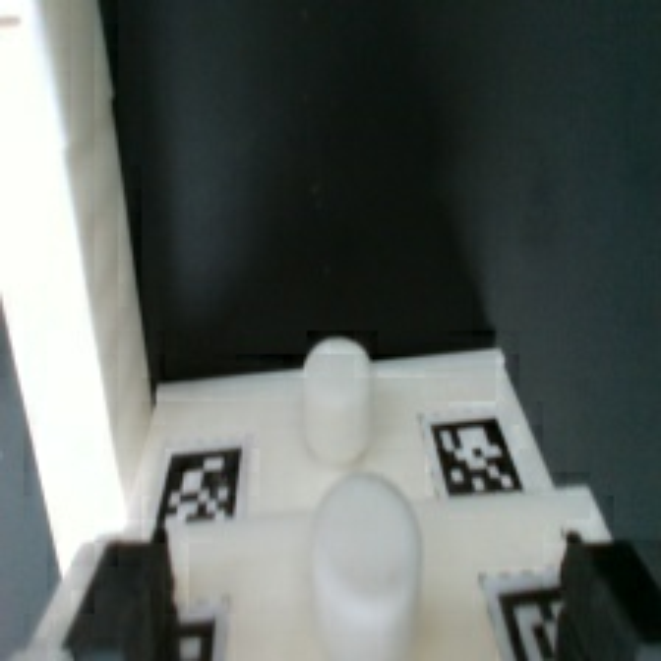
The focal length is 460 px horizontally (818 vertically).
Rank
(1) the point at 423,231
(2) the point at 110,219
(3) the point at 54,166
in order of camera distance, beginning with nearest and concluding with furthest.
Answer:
(3) the point at 54,166 < (2) the point at 110,219 < (1) the point at 423,231

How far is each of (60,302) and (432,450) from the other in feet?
0.30

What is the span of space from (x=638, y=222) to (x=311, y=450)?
11.3 cm

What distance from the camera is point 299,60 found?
0.419 ft

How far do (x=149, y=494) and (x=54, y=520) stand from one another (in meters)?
0.03

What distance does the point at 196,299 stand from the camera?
5.67 inches

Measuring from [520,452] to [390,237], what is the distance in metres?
0.05

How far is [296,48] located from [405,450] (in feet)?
0.22

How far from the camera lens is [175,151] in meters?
0.13

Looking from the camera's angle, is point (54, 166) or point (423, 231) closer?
point (54, 166)

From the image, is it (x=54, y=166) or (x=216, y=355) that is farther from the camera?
(x=216, y=355)

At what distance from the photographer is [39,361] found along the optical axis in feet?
0.36

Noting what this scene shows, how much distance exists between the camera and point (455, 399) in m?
0.13

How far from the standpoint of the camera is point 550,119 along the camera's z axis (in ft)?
0.45

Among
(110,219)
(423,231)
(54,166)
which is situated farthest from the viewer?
(423,231)

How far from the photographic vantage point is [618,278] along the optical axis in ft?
0.50

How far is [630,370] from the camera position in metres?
0.16

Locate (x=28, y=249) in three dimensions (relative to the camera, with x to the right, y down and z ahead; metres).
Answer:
(-0.068, -0.009, 0.103)

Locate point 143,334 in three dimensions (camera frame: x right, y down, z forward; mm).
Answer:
(-60, 2, 145)

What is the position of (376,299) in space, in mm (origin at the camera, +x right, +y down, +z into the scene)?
(13, -5, 148)

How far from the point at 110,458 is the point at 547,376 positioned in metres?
0.14

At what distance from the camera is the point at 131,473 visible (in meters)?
0.12

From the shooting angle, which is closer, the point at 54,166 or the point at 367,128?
the point at 54,166
